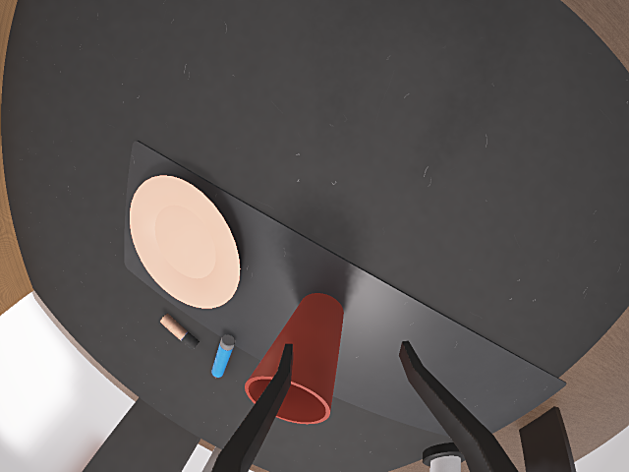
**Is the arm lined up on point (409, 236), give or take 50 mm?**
No.

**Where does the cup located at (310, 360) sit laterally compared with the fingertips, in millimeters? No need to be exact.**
21 mm left.

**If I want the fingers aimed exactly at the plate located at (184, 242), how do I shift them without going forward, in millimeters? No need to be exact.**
163 mm left, then 11 mm up.

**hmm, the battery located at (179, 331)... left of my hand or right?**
Left.

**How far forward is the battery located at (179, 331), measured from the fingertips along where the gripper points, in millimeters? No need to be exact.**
About 176 mm.

